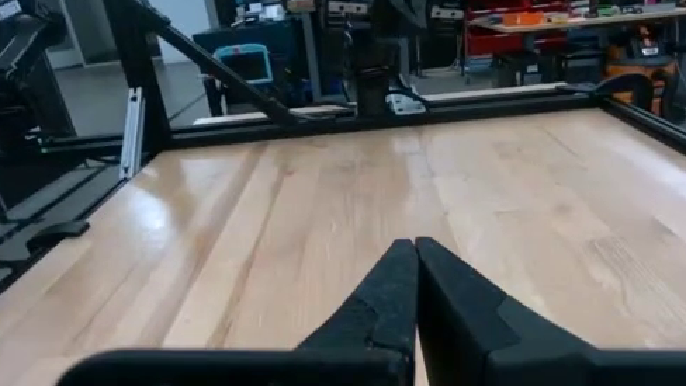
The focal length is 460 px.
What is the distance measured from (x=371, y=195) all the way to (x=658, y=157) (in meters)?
0.345

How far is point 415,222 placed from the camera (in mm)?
457

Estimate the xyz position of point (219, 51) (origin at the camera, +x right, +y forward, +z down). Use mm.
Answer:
(-726, 2705, -843)

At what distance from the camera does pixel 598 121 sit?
657mm

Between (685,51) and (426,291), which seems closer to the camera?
(426,291)

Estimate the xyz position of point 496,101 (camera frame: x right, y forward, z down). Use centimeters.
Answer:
(26.1, 75.1, -15.4)

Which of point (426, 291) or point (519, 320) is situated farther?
point (426, 291)

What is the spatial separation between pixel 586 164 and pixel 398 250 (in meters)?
0.511

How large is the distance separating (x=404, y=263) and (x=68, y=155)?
843 millimetres

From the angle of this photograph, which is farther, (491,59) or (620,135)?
(491,59)

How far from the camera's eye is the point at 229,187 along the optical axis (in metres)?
0.595

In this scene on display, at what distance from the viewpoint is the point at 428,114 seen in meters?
0.734

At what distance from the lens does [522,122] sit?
693 millimetres

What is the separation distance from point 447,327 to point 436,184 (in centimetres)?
46.4

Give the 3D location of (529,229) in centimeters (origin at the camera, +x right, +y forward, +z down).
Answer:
(17.4, 41.6, 3.4)

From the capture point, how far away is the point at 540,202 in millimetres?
459

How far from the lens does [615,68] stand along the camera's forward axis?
2878 mm

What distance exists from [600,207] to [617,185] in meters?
0.055

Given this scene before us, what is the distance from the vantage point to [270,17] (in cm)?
271.2

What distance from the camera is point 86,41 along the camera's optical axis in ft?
14.018

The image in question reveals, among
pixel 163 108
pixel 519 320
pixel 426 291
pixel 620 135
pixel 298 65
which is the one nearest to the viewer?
pixel 519 320

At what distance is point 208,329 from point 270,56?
8.381 ft

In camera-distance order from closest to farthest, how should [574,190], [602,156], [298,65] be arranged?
[574,190] < [602,156] < [298,65]
